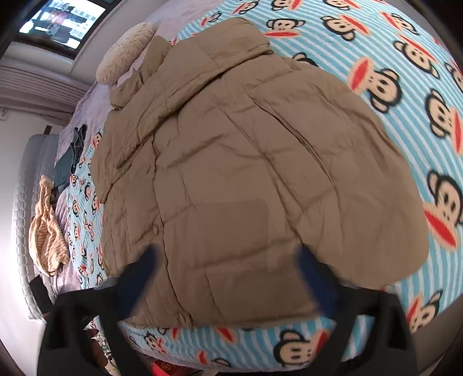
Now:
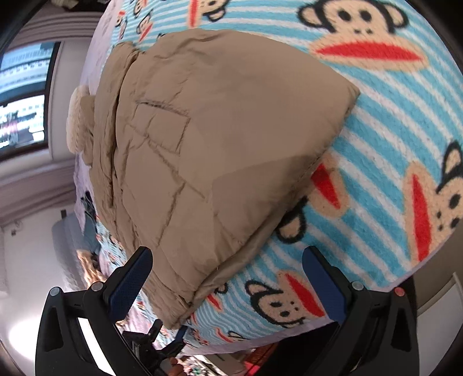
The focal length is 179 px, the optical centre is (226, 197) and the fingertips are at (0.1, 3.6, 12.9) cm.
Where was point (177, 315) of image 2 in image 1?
[155, 323]
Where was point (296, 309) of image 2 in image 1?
[308, 355]
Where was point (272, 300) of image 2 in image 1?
[295, 346]
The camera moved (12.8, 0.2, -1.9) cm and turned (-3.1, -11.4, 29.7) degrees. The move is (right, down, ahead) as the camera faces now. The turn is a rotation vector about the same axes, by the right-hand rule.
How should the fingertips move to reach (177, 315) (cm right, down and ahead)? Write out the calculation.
Match in image 1: (155, 323)
Lens distortion: too large to triangulate
Depth by eye ≈ 24.6 cm
Right of the camera ≈ -8.4 cm
Down from the camera ≈ 20.0 cm
Offset = (right, down, depth) - fingertips = (-8.4, 20.0, 24.6) - (0.1, 3.6, 12.9) = (-8.5, 16.4, 11.7) cm
Between the fingers? no
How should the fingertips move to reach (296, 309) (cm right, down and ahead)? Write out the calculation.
Match in image 1: (308, 355)
Lens distortion: too large to triangulate
Depth by eye ≈ 11.9 cm
Right of the camera ≈ 5.8 cm
Down from the camera ≈ 9.2 cm
Offset = (right, down, depth) - fingertips = (5.8, 9.2, 11.9) - (0.1, 3.6, 12.9) = (5.7, 5.6, -1.0) cm
Between the fingers? no
